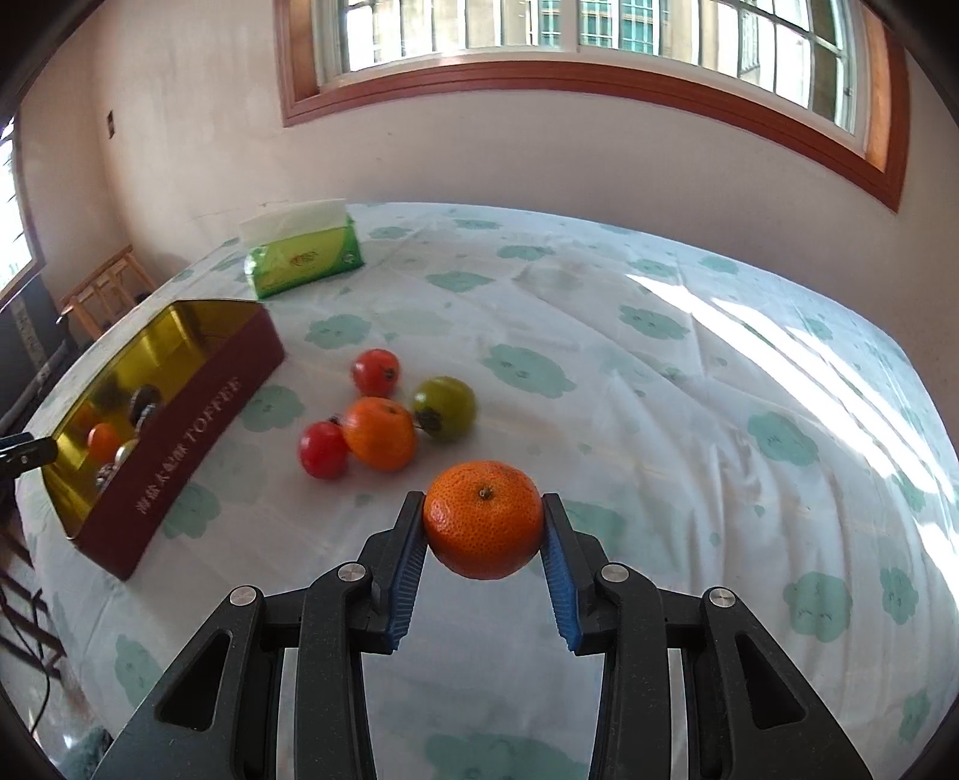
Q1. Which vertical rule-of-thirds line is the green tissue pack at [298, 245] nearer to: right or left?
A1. Left

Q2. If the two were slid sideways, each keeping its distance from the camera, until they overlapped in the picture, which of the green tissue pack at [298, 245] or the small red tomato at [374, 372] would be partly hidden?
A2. The green tissue pack

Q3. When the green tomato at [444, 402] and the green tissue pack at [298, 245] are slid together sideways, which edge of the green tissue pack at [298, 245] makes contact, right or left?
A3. Right

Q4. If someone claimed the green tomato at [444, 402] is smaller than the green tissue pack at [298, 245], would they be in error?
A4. No

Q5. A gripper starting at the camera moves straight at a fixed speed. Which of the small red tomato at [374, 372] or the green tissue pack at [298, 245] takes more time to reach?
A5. The green tissue pack

